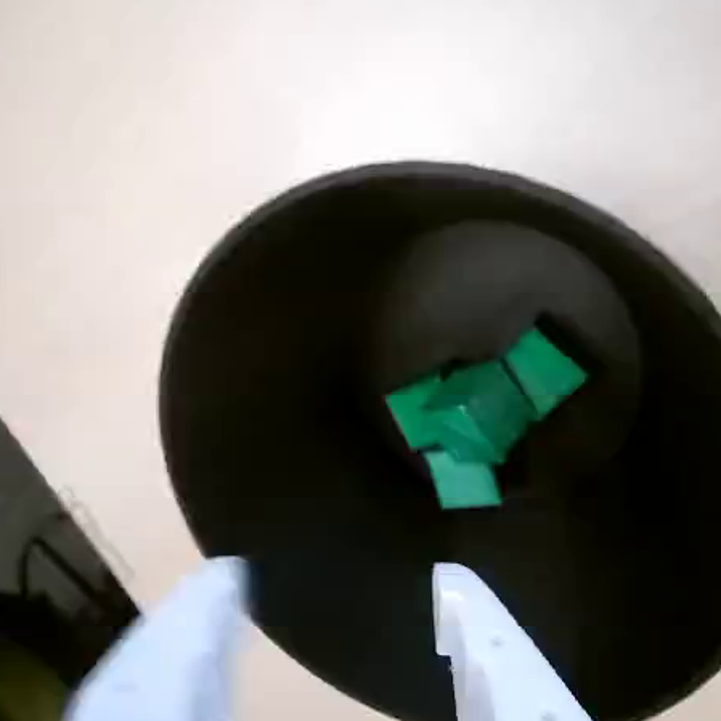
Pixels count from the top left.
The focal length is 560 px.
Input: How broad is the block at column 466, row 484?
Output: 0.9 in
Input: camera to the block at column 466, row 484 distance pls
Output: 8.4 in
